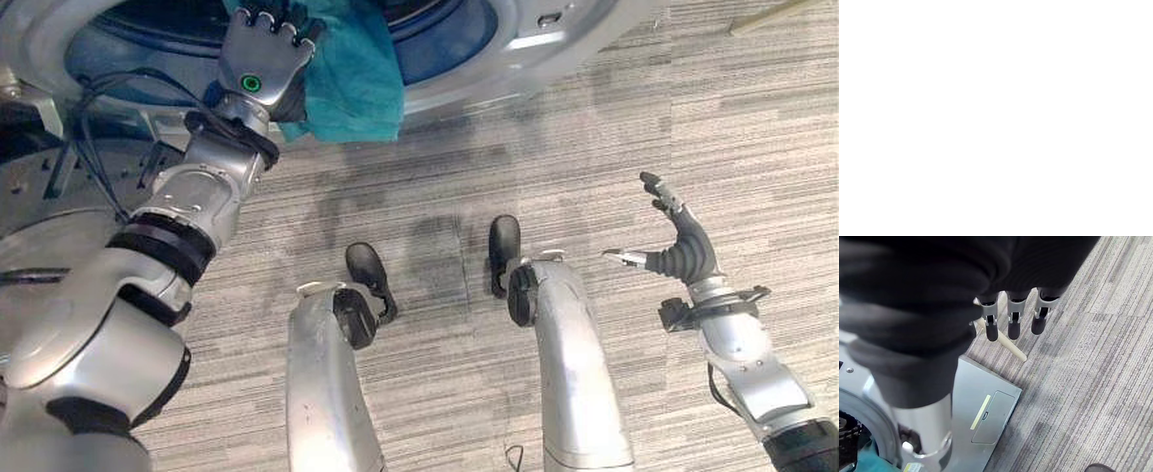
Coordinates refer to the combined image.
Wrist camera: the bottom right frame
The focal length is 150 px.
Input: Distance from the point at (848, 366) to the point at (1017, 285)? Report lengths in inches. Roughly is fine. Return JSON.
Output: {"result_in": 10}
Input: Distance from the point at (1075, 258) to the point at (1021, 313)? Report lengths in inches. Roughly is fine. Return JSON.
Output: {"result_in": 4}
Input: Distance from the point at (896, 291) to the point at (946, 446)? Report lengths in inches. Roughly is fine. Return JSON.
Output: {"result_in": 3}
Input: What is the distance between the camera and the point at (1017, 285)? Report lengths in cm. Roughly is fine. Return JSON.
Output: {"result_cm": 8}
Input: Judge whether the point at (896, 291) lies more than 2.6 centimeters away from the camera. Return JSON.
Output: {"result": true}
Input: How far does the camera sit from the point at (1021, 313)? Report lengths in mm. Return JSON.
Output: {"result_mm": 164}
